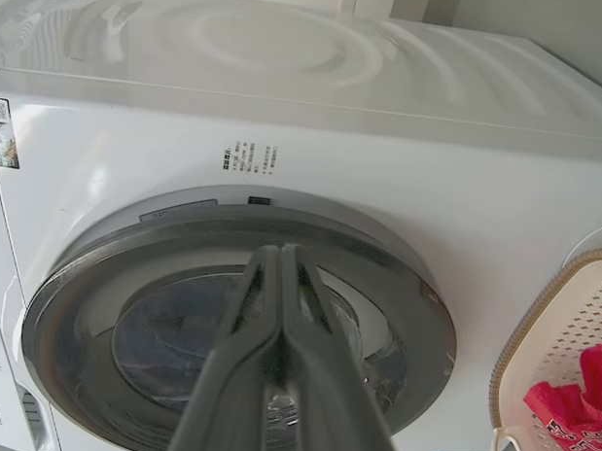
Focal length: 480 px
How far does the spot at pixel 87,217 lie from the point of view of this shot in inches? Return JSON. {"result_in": 17.4}
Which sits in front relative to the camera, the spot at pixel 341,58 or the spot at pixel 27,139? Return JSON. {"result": "spot at pixel 27,139"}
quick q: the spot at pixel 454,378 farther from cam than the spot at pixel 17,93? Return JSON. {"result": true}
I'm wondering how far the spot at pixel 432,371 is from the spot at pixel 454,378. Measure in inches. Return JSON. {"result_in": 3.9}
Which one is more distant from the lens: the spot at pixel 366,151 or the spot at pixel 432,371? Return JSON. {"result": "spot at pixel 432,371"}
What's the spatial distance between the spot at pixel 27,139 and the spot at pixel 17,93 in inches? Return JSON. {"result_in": 1.6}
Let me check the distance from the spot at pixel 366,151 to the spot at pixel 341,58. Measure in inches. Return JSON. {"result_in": 7.8}
